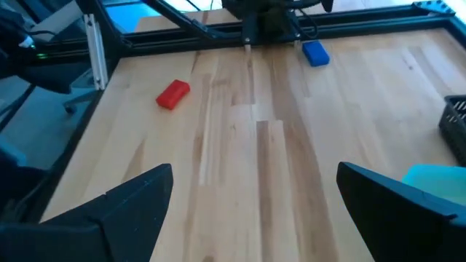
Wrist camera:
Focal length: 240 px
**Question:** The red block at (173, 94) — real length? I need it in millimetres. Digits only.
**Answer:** 67

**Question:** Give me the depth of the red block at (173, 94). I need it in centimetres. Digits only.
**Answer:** 43.9

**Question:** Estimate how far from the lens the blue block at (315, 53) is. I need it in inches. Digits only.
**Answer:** 18.4

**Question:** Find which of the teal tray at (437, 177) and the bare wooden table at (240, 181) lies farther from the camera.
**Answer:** bare wooden table

